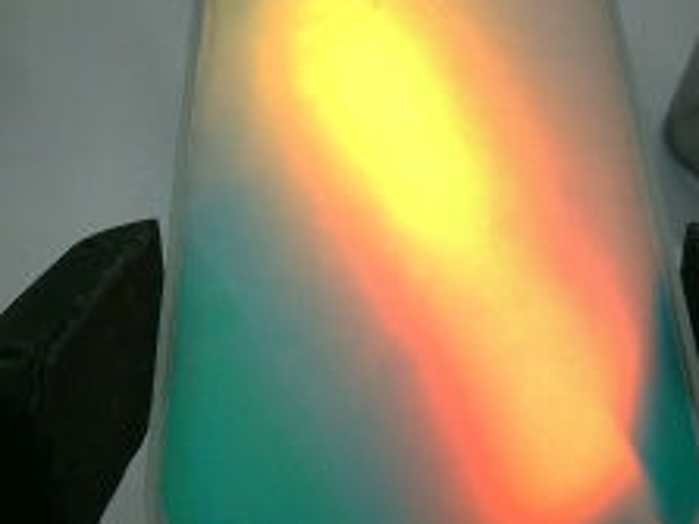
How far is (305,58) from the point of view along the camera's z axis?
103 mm

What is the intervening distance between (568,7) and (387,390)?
0.068 meters

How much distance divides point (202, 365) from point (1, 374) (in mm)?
30

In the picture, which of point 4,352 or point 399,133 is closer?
point 4,352

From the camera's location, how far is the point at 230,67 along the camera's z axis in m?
0.102

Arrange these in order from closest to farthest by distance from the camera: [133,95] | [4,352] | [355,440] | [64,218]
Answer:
[4,352], [355,440], [64,218], [133,95]

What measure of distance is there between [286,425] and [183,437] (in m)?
0.013

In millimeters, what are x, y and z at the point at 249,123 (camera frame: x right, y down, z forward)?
(-14, -20, 98)

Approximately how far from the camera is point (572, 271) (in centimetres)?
9.1

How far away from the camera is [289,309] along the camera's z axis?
9.0 centimetres

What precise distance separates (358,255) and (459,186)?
17 millimetres

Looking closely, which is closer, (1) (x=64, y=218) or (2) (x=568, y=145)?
(2) (x=568, y=145)

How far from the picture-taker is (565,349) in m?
0.088

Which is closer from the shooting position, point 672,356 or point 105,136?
point 672,356

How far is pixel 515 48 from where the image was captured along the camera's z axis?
0.339ft

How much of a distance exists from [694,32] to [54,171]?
0.212m

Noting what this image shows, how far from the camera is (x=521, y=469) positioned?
84 mm

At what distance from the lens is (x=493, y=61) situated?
102mm

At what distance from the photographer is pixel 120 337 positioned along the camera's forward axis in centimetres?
7.8

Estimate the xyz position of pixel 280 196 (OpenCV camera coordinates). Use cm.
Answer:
(-1.0, -0.9, 9.5)

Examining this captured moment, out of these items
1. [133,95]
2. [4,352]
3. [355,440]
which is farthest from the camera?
[133,95]

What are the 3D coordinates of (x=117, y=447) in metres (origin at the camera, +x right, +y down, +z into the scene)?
(-0.026, 0.021, 0.080)
